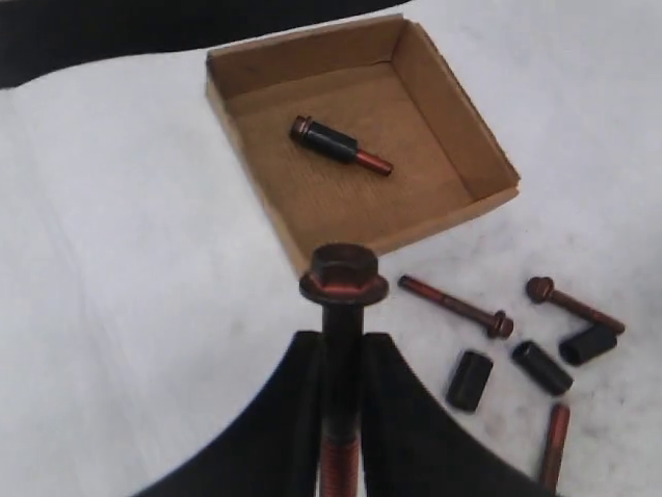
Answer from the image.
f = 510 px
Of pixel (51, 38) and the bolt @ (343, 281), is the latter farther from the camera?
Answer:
No
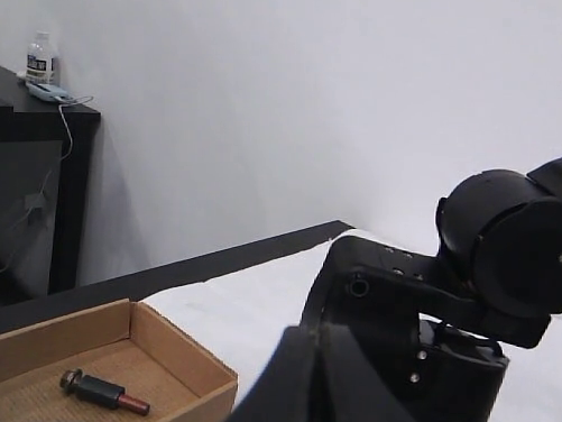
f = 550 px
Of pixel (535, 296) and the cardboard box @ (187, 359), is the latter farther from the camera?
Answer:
Yes
